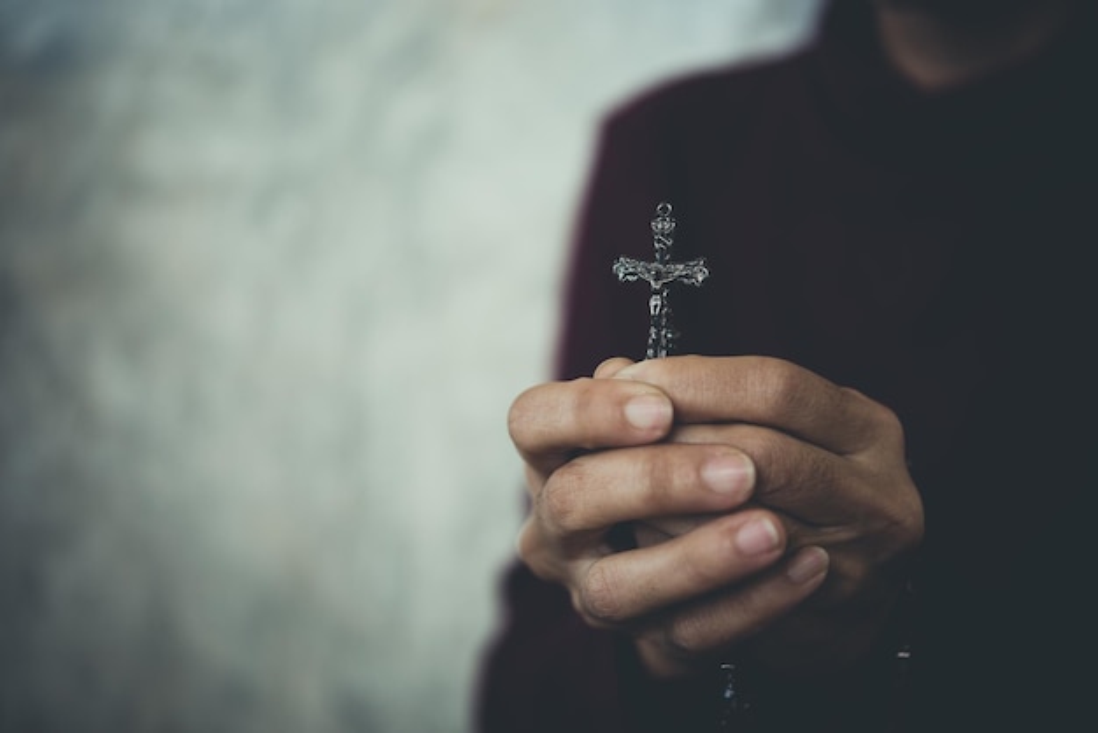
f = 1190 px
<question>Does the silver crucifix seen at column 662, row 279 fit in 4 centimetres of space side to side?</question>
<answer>yes</answer>
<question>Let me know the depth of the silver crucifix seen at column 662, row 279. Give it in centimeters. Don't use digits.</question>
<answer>thirty centimetres</answer>
